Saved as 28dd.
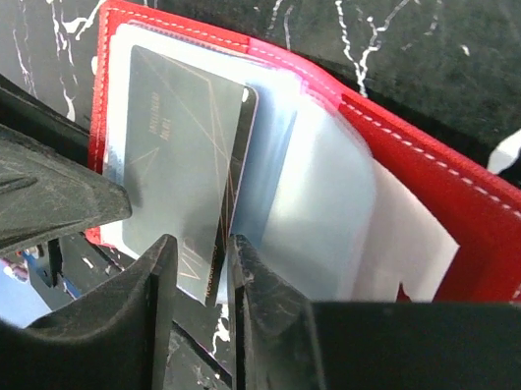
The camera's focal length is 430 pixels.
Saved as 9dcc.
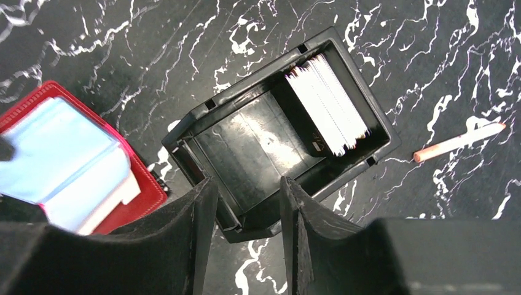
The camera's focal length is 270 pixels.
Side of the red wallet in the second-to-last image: right.
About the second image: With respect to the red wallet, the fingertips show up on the right side of the frame.
